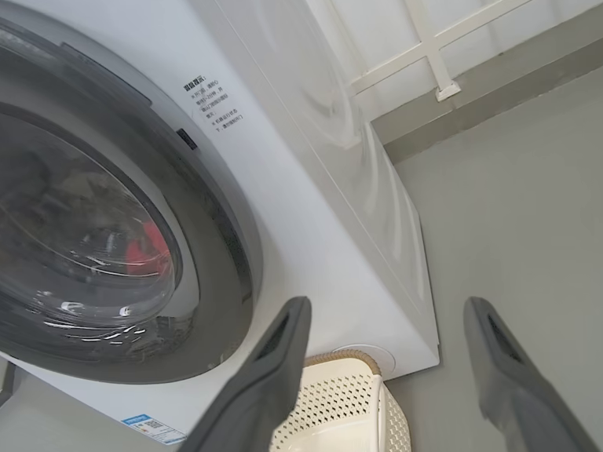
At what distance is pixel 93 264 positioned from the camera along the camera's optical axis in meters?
0.602

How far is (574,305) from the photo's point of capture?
527 mm

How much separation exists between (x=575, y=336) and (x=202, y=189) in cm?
54.0

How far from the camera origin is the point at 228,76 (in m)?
0.381

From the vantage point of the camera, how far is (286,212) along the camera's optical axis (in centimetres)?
44.9

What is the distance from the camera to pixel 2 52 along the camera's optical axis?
1.147ft

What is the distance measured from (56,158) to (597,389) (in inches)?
27.45

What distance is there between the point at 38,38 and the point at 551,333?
677mm

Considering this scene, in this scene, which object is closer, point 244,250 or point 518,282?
point 244,250

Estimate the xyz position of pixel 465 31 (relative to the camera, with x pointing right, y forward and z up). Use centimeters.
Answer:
(51.7, 121.2, 61.5)

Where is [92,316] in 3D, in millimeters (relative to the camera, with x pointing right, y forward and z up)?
(-305, 613, -136)

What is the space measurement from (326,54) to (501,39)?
0.909 m

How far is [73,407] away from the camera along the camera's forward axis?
1.225 metres

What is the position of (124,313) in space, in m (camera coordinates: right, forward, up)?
(-0.252, 0.594, -0.129)

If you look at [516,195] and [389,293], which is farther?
[516,195]

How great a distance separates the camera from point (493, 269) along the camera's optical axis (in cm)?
69.0

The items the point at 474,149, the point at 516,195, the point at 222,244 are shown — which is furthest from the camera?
the point at 474,149

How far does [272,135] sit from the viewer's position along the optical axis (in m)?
0.404

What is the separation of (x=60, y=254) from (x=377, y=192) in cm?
47.4

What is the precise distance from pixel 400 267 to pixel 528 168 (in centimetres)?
51.9

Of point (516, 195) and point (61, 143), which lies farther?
point (516, 195)

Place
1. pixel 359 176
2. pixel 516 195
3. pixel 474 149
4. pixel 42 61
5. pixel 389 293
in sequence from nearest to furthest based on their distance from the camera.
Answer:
pixel 42 61
pixel 389 293
pixel 359 176
pixel 516 195
pixel 474 149

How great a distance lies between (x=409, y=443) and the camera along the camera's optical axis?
498 millimetres
